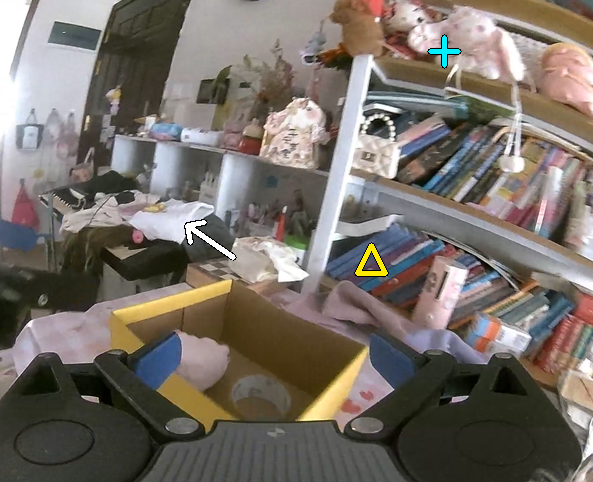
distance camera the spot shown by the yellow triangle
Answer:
78.1 cm.
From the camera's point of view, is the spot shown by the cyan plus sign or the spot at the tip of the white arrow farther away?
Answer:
The spot at the tip of the white arrow.
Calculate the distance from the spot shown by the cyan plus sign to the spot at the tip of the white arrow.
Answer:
78.4 cm.
